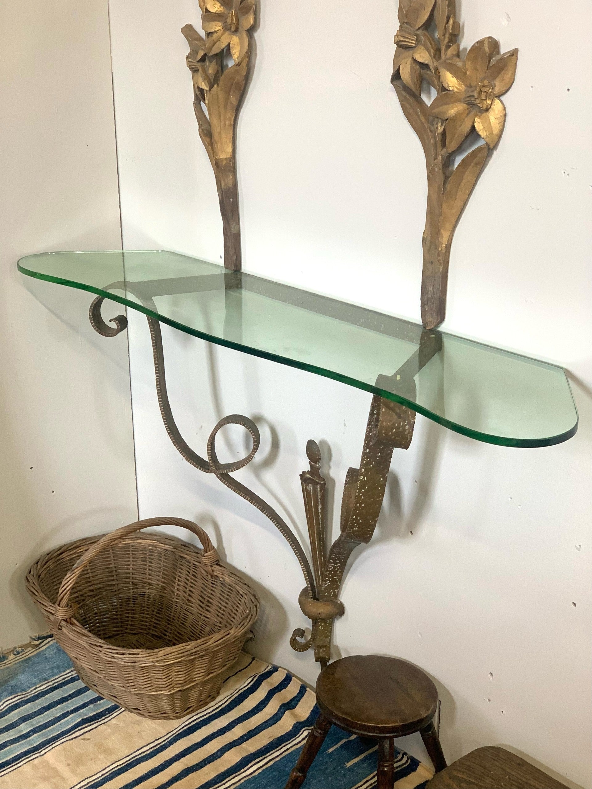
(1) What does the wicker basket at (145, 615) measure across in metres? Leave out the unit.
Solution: 0.48
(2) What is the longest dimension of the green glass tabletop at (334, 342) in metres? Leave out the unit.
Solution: 0.95
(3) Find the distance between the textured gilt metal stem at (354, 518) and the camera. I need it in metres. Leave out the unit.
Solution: 1.96
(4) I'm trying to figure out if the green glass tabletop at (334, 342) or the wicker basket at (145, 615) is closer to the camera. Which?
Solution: green glass tabletop
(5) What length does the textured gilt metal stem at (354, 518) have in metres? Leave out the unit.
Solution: 0.52
